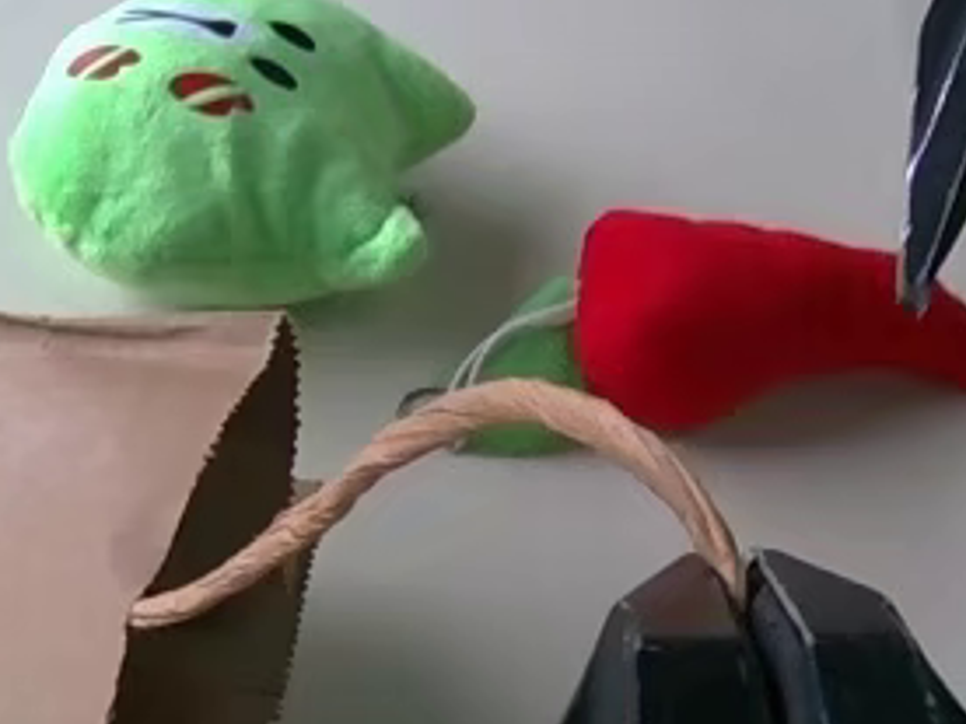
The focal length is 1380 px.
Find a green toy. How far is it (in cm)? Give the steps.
Position in the image: (215, 145)
Edge pixels: (44, 76), (404, 203)
Size in pixels = √((404 − 44)² + (203 − 76)²) = 382 px
Actual size ≈ 7.1 cm
Depth = focal length × actual size ÷ size in pixels = 1380 × 7.1 ÷ 382 = 25.6 cm
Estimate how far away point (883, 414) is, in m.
0.300
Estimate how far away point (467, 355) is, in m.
0.288
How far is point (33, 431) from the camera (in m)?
0.156
